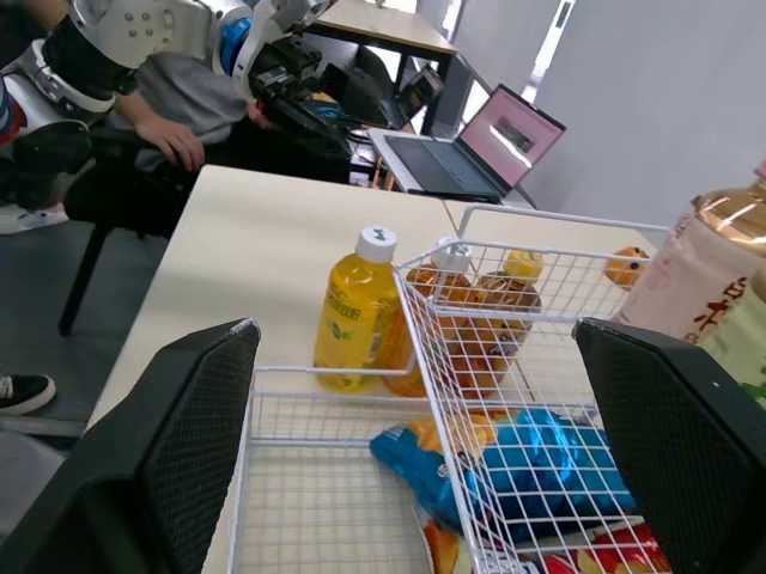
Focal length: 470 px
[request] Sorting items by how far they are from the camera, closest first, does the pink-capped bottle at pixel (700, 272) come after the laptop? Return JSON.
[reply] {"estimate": "no"}
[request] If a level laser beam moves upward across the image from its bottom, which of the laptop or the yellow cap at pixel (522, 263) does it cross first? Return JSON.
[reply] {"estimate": "the yellow cap"}
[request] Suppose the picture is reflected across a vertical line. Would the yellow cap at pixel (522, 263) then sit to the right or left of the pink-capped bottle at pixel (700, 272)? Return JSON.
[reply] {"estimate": "right"}
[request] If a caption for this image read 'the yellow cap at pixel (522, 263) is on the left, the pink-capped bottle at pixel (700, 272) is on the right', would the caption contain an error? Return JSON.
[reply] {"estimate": "no"}
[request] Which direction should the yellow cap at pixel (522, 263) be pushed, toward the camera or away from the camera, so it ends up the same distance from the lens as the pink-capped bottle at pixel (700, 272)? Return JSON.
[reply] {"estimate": "toward the camera"}
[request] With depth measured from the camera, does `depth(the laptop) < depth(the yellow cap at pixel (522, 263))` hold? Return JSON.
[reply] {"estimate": "no"}
